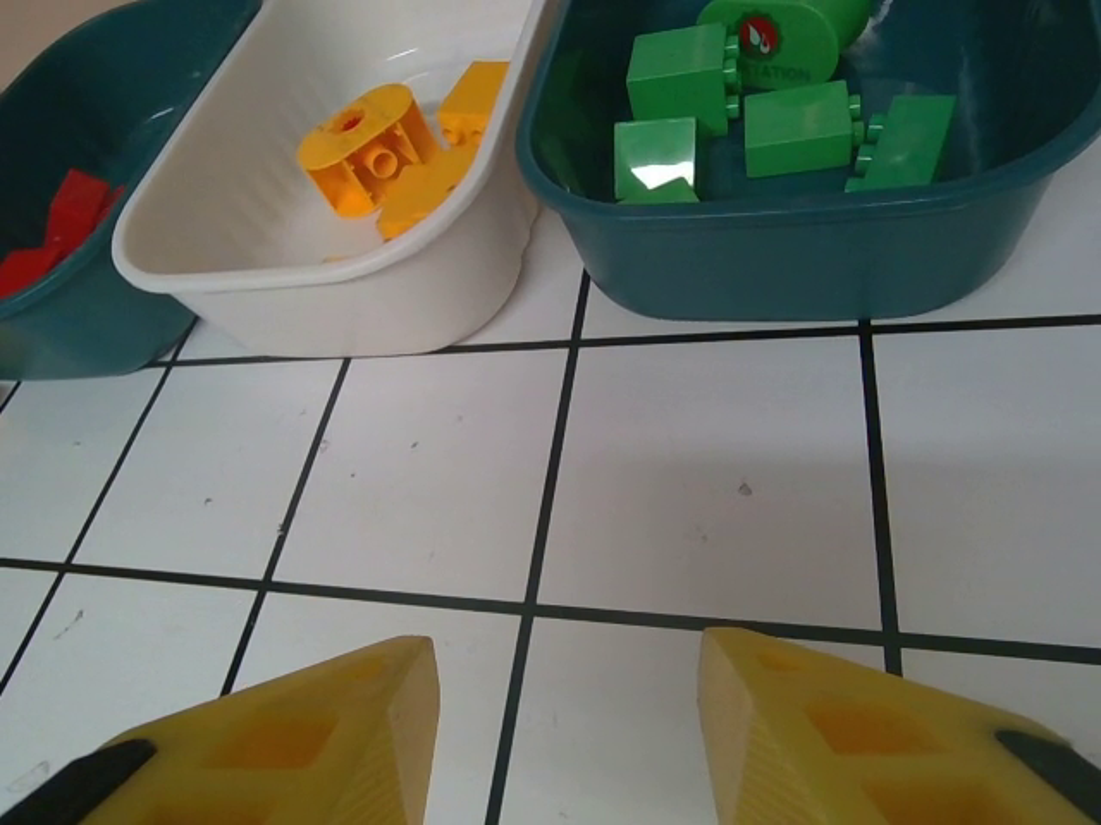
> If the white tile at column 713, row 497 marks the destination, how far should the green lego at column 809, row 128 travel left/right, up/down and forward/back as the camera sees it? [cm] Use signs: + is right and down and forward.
(-4.7, +13.3, -4.5)
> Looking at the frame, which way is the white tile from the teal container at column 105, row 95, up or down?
down
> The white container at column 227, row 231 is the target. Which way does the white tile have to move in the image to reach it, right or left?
left
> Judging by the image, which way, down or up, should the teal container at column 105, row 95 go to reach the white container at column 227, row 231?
down
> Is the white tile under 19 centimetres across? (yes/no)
yes
